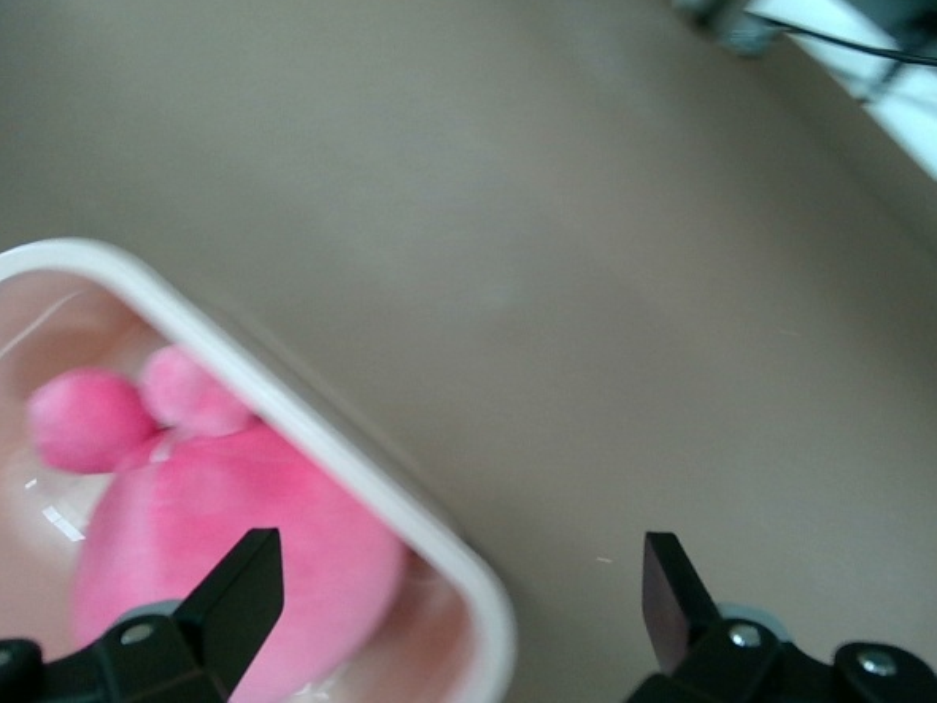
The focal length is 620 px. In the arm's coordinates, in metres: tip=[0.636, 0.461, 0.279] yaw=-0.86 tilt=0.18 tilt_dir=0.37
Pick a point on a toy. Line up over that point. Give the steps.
Toy: at (191, 456)
Where the gripper would land: (468, 429)
Error right in the picture: about -0.145 m
Error up in the picture: about 0.001 m
Picture right, in the arm's axes = (cos(yaw), sin(yaw)) = (cos(-0.86), sin(-0.86)) = (0.652, -0.758)
Picture up, in the arm's axes = (-sin(yaw), cos(yaw)) = (0.758, 0.652)
Move = error right * picture right + error up * picture up = -0.145 * (0.652, -0.758) + 0.001 * (0.758, 0.652) = (-0.094, 0.111) m
New position = tip + move = (0.636, 0.461) + (-0.094, 0.111) = (0.542, 0.572) m
Length of the move = sqrt((-0.094)^2 + 0.111^2) = 0.145 m
Lined up before the move (within 0.02 m)? 0.145 >= 0.02, so no
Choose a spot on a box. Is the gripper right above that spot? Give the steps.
Box: at (81, 305)
Where the gripper would land: (468, 429)
Error right in the picture: about -0.240 m
Error up in the picture: about 0.087 m
Picture right, in the arm's axes = (cos(yaw), sin(yaw)) = (cos(-0.86), sin(-0.86)) = (0.652, -0.758)
Picture up, in the arm's axes = (-sin(yaw), cos(yaw)) = (0.758, 0.652)
Move = error right * picture right + error up * picture up = -0.240 * (0.652, -0.758) + 0.087 * (0.758, 0.652) = (-0.091, 0.239) m
New position = tip + move = (0.636, 0.461) + (-0.091, 0.239) = (0.545, 0.700) m
Length of the move = sqrt((-0.091)^2 + 0.239^2) = 0.256 m
Lined up (within 0.02 m)? 0.256 >= 0.02, so no
